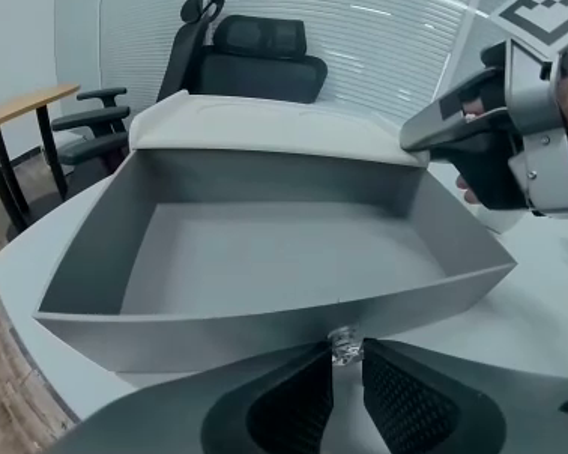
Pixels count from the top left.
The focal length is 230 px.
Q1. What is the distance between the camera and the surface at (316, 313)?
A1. about 99 millimetres

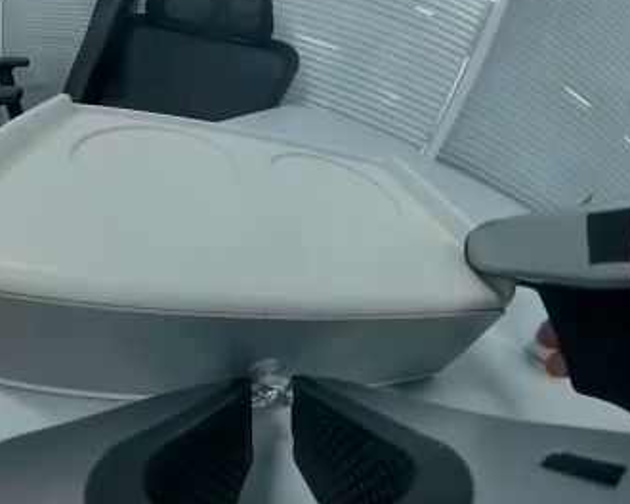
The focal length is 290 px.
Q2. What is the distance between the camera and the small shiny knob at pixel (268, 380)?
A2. about 106 millimetres

